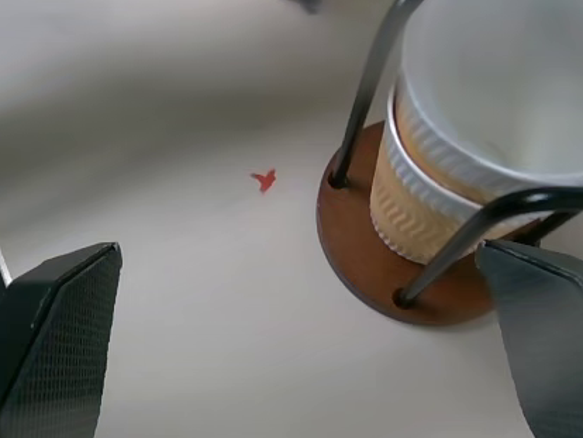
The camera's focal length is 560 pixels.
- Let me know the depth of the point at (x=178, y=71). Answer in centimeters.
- 30.2 cm, roughly.
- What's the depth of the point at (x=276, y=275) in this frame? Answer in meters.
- 0.265 m, roughly.
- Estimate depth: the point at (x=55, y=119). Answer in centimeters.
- It's 28.7 cm away.
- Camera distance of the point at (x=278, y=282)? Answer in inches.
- About 10.4 in from the camera.
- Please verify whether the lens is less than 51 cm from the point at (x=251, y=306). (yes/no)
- Yes.
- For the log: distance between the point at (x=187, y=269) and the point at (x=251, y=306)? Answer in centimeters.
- They're about 3.5 cm apart.
